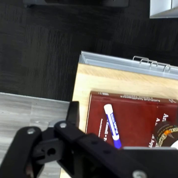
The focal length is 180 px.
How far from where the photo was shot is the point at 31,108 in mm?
1370

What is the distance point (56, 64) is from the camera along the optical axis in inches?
51.40

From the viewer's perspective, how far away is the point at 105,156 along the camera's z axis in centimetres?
8.1

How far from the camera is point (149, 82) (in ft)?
1.558

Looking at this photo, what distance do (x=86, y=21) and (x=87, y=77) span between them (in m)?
0.903

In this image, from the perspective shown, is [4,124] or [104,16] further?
[4,124]

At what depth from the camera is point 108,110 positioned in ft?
1.415

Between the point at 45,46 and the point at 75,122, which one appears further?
the point at 45,46

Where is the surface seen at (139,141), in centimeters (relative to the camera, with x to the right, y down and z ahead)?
(13.2, 14.0, 47.5)

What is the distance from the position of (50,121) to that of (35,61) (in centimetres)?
46.7

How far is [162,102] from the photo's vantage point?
17.82 inches

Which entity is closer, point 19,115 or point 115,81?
point 115,81

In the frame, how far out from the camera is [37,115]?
4.552 ft

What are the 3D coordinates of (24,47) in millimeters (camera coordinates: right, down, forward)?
(-444, -282, 1258)

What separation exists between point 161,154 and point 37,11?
4.269ft

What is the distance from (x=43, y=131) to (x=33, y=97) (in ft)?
4.237

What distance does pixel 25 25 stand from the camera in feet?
4.020
